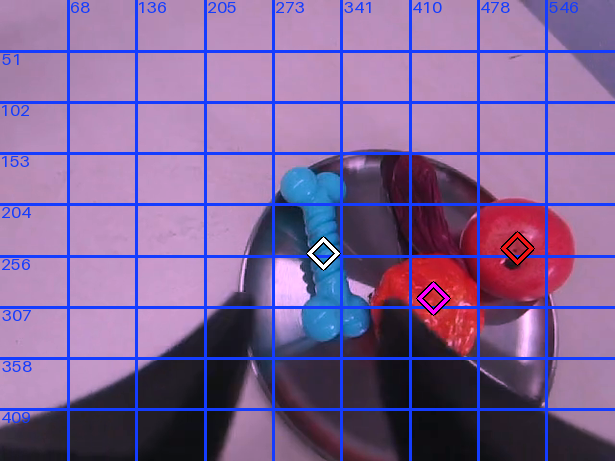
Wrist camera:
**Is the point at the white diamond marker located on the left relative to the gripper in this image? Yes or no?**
no

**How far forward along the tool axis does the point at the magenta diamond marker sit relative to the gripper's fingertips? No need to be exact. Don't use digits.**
one hundred eighty-eight millimetres

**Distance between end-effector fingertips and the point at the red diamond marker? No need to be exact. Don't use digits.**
two hundred eighty-four millimetres

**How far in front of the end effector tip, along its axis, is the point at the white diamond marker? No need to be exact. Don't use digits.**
two hundred twenty-two millimetres

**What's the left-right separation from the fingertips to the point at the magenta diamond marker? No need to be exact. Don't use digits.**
right eighty-nine millimetres

